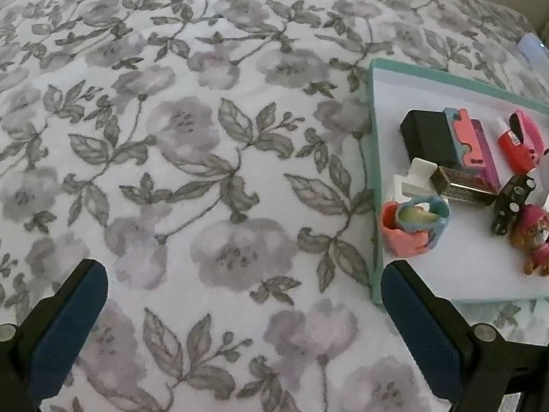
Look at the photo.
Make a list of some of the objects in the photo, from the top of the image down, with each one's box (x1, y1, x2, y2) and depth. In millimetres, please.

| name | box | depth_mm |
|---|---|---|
| blue and orange toy | [444, 108, 486, 172] | 253 |
| black box | [400, 110, 460, 169] | 253 |

